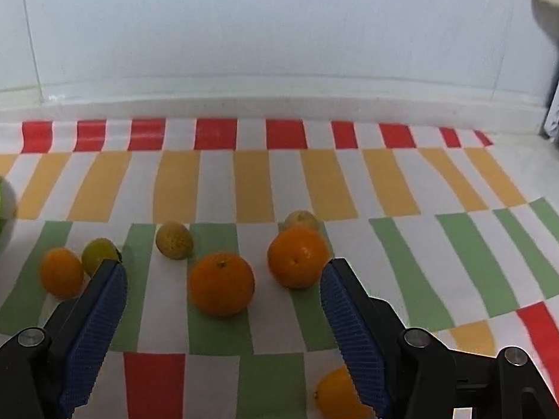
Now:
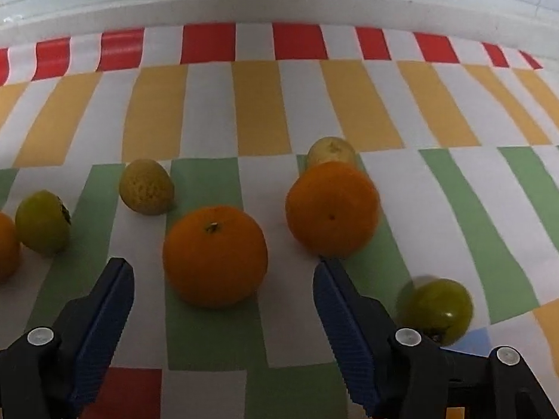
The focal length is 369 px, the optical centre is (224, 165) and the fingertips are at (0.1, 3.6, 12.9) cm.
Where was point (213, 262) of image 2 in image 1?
[221, 286]
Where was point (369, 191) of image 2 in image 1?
[324, 246]
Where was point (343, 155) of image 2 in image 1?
[306, 223]
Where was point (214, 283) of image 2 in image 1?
[221, 298]
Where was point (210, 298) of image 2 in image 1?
[218, 310]
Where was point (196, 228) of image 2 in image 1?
[210, 264]
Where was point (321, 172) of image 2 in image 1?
[290, 233]
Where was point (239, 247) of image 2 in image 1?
[237, 278]
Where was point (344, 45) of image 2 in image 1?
[321, 137]
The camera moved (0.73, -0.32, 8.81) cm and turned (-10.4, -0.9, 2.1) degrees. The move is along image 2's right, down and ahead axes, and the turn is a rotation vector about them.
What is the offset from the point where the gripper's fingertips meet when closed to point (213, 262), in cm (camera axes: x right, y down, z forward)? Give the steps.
Match in image 1: (221, 286)
Lens distortion: too large to triangulate
Estimated depth ≈ 12.8 cm
Right of the camera = (x − centre x) × depth / focal length = (213 − 224) × 12.8 / 369 = -0.4 cm
Down from the camera = (y − centre y) × depth / focal length = (262 − 165) × 12.8 / 369 = 3.4 cm
Offset = (right, down, depth) − fingertips = (-0.4, 3.4, 12.8) − (0.1, 3.6, 12.9) = (-0.5, -0.2, -0.1) cm
Between the fingers? yes
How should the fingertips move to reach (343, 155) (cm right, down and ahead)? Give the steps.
Match in image 1: (306, 223)
Lens distortion: small
Corrected for the turn = (306, 223) rotated by (10.4, 0.9, -2.1) degrees = (312, 153)
Disparity in x = 312 − 343 = -31 px
Pixels from centre = 312 − 224 = 88 px
Depth = (focal length × move right − pixels from centre × move ahead) / disparity = (369 × 0.73 − 88 × 8.81) / (-31) = (269.37 − 775.28) / (-31) = -505.91 / (-31) = 16.3 cm
Right of the camera ≈ 5.5 cm
Down from the camera ≈ -0.5 cm
Offset = (right, down, depth) − fingertips = (5.5, -0.5, 16.3) − (0.1, 3.6, 12.9) = (5.4, -4.1, 3.4) cm
Between the fingers? no
